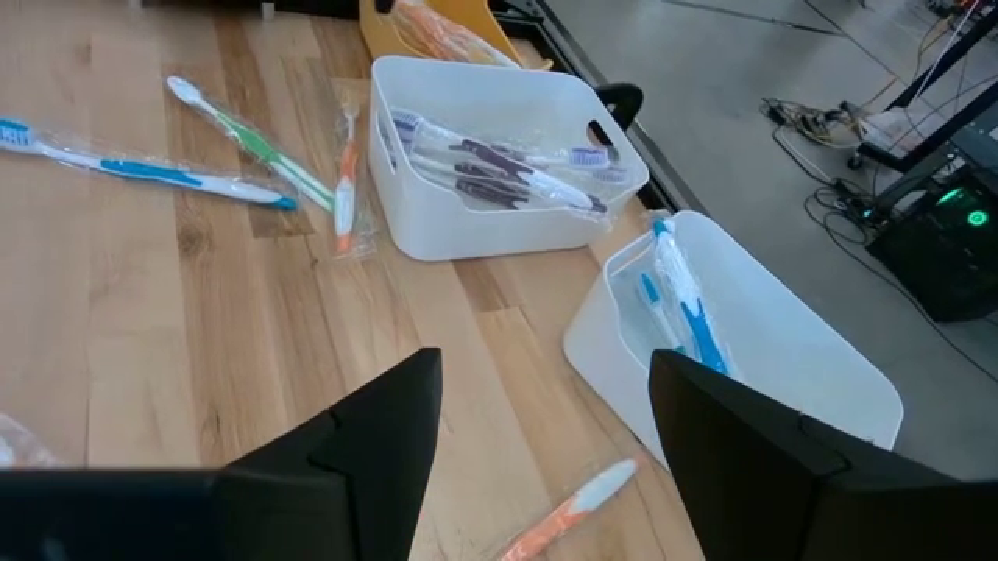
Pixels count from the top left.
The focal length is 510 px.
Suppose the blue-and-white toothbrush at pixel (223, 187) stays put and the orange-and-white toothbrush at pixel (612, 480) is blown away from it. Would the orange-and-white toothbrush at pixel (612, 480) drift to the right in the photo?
yes
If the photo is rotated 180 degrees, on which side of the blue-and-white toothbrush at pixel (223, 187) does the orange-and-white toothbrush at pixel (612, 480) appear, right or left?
left
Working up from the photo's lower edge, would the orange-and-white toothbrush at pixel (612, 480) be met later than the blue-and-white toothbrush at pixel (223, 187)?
no
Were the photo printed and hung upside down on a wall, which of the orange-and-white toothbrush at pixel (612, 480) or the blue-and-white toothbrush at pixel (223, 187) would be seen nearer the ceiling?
the orange-and-white toothbrush
